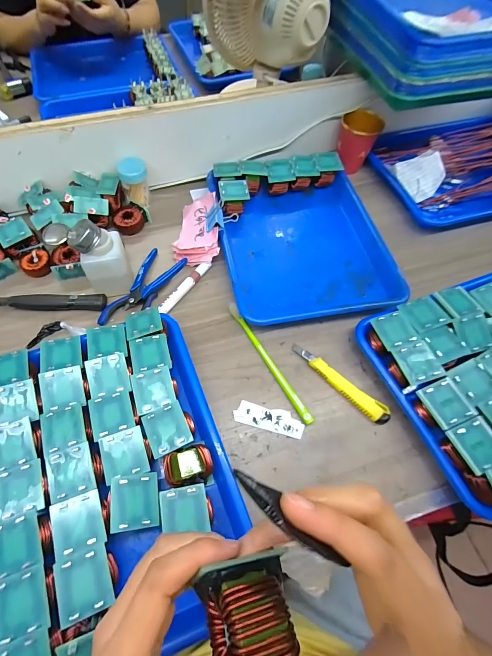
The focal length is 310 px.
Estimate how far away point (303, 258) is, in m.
0.478
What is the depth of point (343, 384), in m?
0.396
